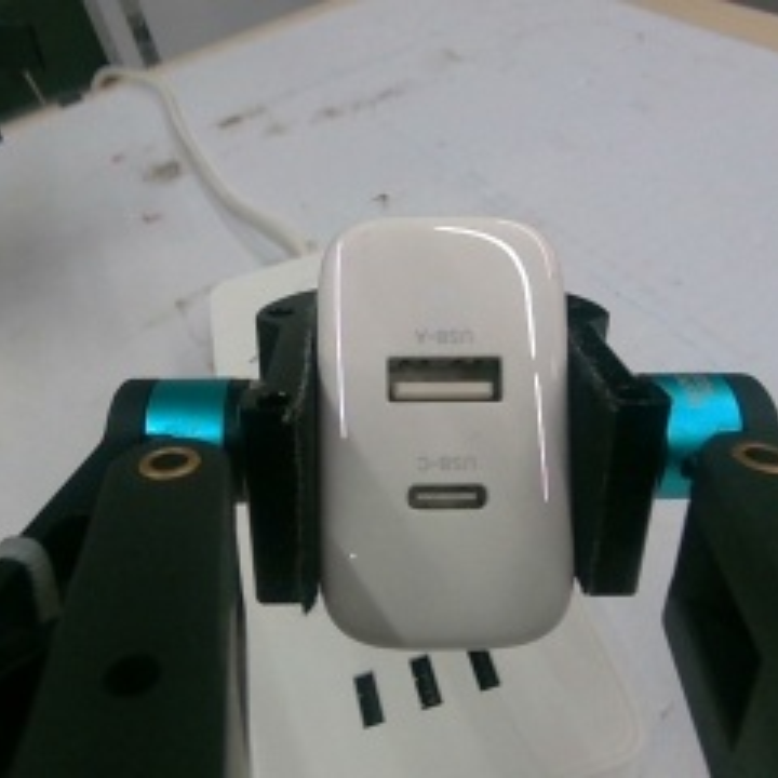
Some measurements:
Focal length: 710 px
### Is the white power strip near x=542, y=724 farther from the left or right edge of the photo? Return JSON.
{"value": "left"}

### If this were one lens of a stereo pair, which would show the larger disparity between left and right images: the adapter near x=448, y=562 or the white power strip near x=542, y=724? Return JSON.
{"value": "the adapter"}

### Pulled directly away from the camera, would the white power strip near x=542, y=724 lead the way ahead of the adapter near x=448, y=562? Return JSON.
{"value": "yes"}

